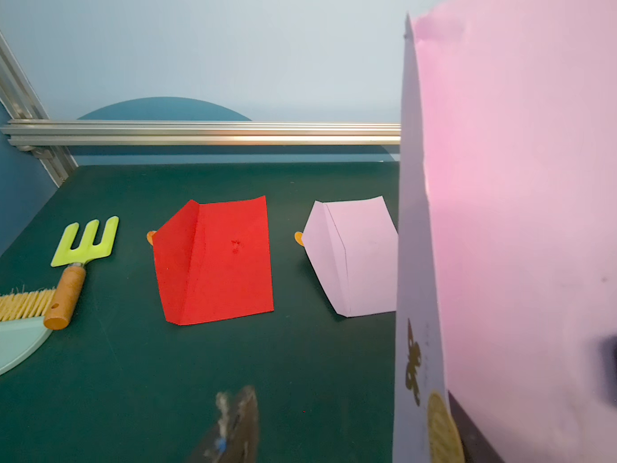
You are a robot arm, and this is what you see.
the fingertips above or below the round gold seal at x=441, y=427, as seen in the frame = above
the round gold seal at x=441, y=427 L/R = right
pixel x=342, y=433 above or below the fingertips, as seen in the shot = below
